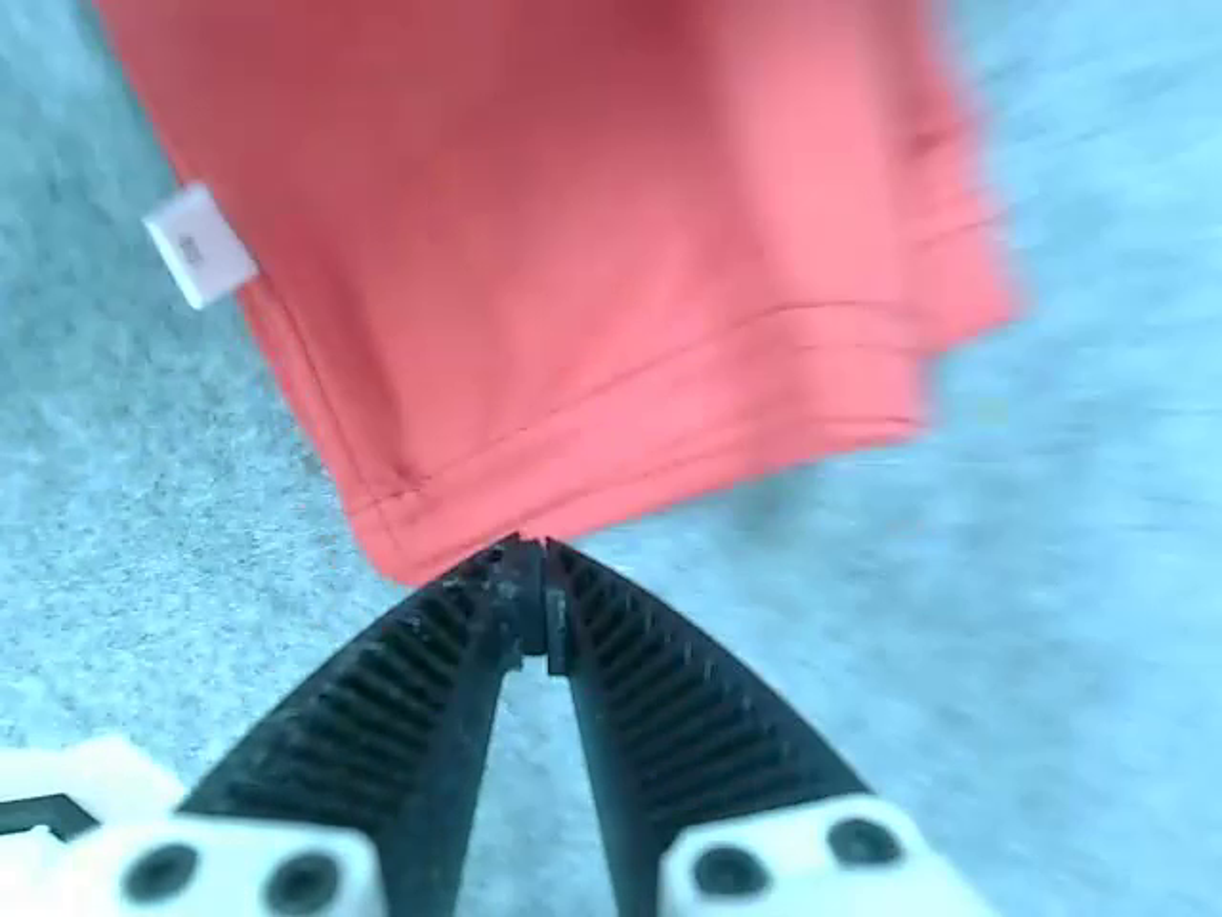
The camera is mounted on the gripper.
Input: Width of the small white tag greater than 3 cm?
(a) No (b) Yes
Output: a
Input: How far is it from the small white tag at pixel (x=195, y=247) over to the red shirt at pixel (x=575, y=251)?
(a) 15 cm (b) 30 cm (c) 8 cm
Output: c
